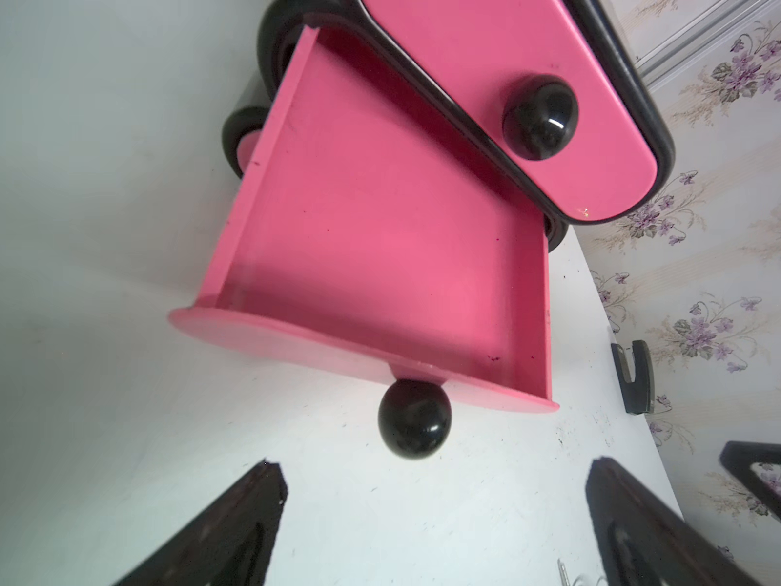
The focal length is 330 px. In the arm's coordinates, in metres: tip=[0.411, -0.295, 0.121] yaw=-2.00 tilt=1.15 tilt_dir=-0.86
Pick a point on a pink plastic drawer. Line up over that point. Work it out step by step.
Pink plastic drawer: pixel (377, 273)
Spot straight below the gripper: (290, 481)
Error right in the picture ≈ -0.004 m
Error up in the picture ≈ 0.082 m
Picture right, in the arm's axes = (cos(yaw), sin(yaw)) = (cos(-2.00), sin(-2.00)) = (-0.416, -0.909)
Picture up, in the arm's axes = (-sin(yaw), cos(yaw)) = (0.909, -0.416)
Move = error right × picture right + error up × picture up = -0.004 × (-0.416, -0.909) + 0.082 × (0.909, -0.416) = (0.076, -0.030) m
Target = tip + move = (0.411, -0.295) + (0.076, -0.030) = (0.487, -0.325) m
Length of the move = √(0.076² + (-0.030)²) = 0.082 m
Already lined up (within 0.02 m)? 0.082 ≥ 0.02, so no
